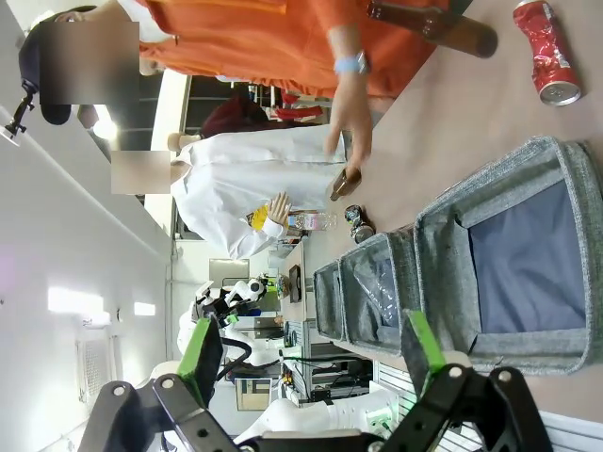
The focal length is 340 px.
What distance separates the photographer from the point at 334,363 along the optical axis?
2.613 meters

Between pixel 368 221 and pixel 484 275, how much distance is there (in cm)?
48.2

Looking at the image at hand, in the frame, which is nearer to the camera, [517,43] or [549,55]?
[549,55]

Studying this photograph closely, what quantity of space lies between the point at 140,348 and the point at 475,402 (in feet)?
14.322

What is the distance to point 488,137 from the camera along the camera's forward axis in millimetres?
429

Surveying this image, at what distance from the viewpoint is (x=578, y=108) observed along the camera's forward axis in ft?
0.863

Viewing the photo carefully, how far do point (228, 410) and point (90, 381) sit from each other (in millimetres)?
1550

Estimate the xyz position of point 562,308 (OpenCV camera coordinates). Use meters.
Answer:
(0.288, 0.083, 0.289)

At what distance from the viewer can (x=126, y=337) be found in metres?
3.341

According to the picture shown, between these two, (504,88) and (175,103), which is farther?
(175,103)

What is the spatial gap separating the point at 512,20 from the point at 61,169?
3.020 meters

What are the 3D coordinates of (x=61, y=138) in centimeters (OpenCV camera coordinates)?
(-201.7, -78.9, 226.9)

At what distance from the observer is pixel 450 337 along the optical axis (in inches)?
17.89

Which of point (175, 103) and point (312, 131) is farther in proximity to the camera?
point (175, 103)

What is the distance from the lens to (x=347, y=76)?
19.63 inches

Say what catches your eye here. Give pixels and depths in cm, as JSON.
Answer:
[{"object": "red can", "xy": [546, 51], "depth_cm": 26.2}, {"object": "Can basket", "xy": [565, 164], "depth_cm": 22.7}]

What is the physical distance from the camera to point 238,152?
1260 millimetres

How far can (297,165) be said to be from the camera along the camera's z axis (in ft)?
4.252
